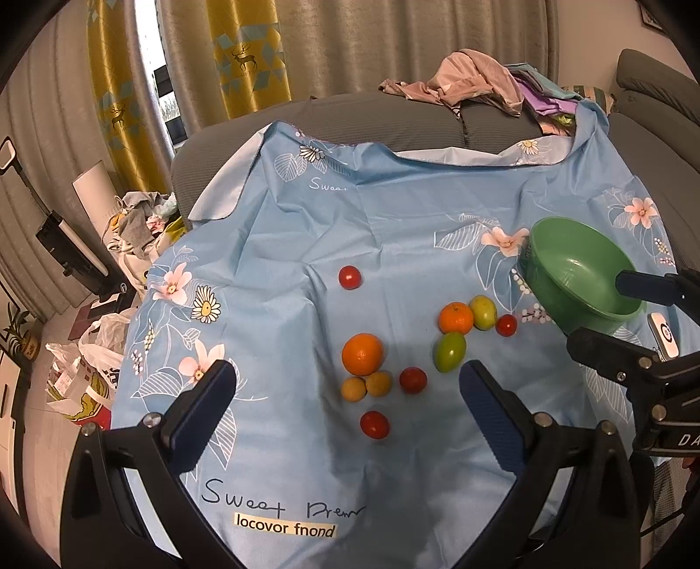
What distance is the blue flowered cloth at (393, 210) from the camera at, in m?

about 0.495 m

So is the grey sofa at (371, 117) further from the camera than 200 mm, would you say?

yes

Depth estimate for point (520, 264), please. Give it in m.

about 0.321 m

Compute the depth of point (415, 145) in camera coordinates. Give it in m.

about 0.573 m

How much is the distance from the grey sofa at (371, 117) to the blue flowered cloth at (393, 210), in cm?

about 26.1 cm

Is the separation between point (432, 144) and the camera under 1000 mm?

yes

